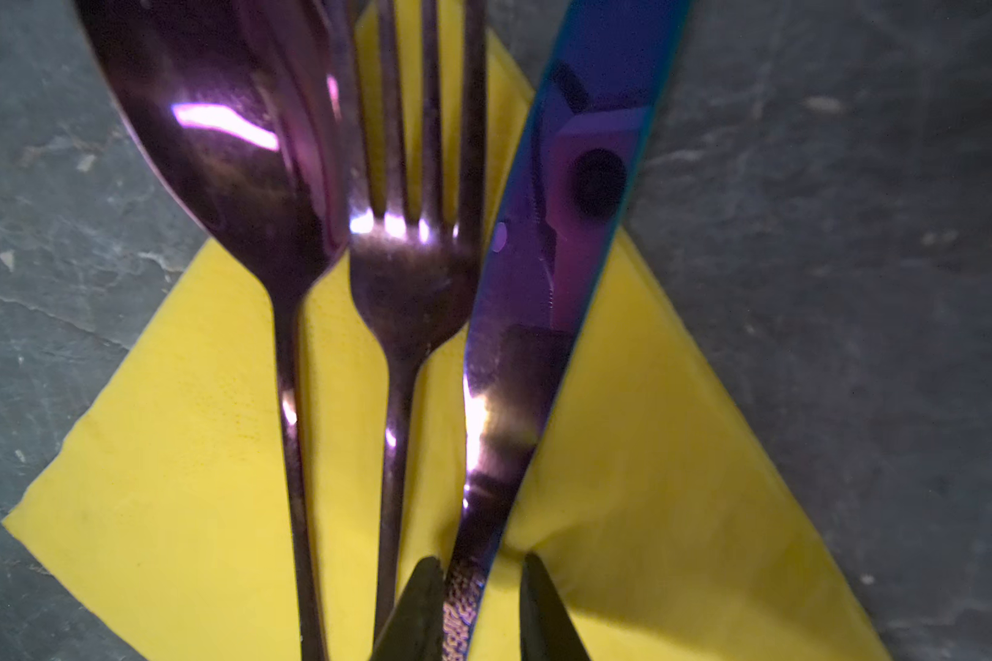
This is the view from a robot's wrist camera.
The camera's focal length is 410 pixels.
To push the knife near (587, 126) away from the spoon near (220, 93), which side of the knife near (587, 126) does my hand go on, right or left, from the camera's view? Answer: Left
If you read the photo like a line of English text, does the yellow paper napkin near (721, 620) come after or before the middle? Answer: After
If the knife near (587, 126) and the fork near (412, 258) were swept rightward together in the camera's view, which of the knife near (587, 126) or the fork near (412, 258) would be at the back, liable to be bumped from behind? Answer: The fork
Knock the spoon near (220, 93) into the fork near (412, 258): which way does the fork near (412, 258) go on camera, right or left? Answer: Right
